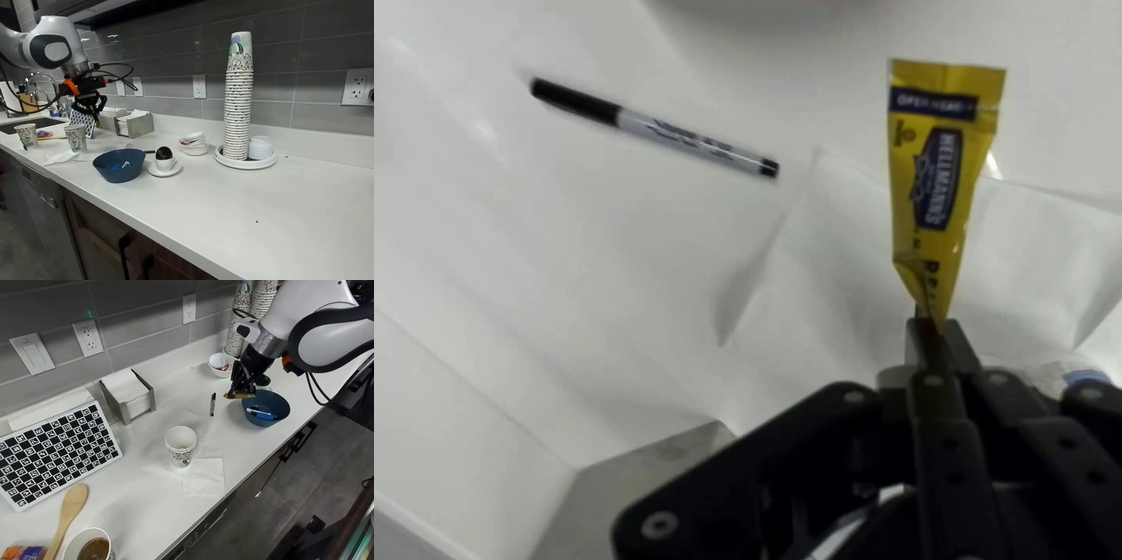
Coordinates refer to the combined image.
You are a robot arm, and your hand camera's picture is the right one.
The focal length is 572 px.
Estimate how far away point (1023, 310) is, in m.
0.34
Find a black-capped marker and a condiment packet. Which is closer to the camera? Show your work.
Black-capped marker: pixel (655, 127), depth ≈ 32.1 cm
Condiment packet: pixel (942, 172), depth ≈ 14.7 cm
Depths: 14.7 < 32.1
Answer: condiment packet
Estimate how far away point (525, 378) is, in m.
0.45
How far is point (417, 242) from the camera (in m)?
0.39
